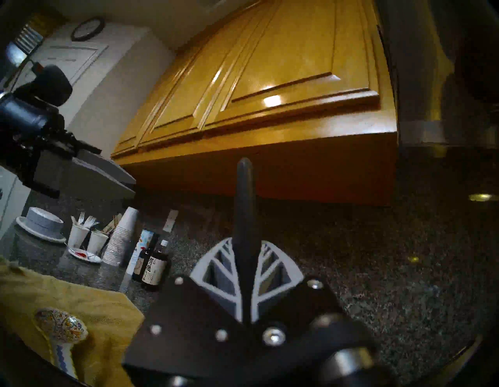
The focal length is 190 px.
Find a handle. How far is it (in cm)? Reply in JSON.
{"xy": [246, 239], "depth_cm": 11.3}
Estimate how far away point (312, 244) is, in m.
0.505
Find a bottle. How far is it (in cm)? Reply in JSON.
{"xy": [146, 253], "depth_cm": 77.4}
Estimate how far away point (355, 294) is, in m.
0.396
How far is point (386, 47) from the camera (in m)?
0.297
